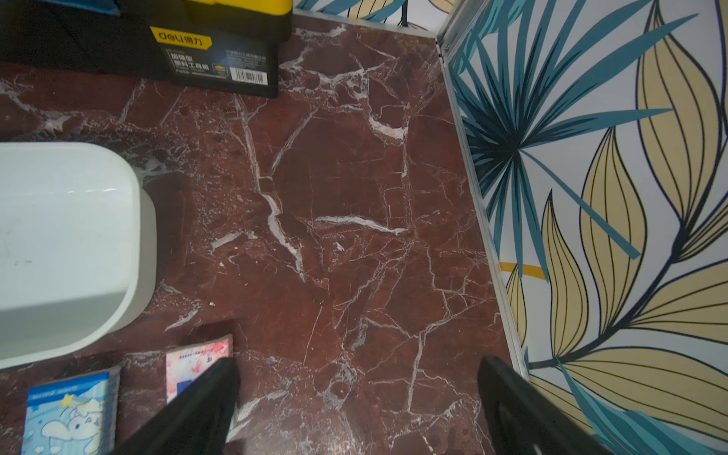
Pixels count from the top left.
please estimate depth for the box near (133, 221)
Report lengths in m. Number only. 0.221
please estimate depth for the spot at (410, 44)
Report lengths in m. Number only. 0.464
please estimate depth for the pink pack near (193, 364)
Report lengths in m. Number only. 0.237
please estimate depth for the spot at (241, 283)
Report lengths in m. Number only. 0.291
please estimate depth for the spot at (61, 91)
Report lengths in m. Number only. 0.292
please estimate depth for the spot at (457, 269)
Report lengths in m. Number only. 0.370
